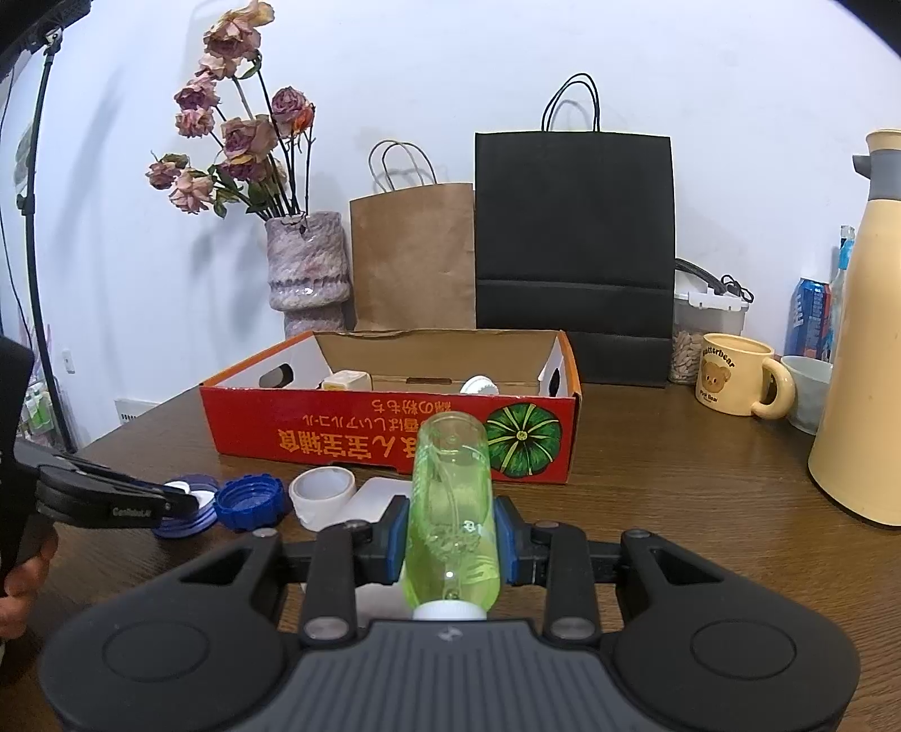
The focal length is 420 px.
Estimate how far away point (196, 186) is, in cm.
48.4
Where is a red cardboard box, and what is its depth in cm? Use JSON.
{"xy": [267, 407], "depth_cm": 33.4}
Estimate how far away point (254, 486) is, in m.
0.288
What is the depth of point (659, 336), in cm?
48.9
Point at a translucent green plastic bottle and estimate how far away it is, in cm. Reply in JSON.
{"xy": [451, 550], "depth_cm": 11.1}
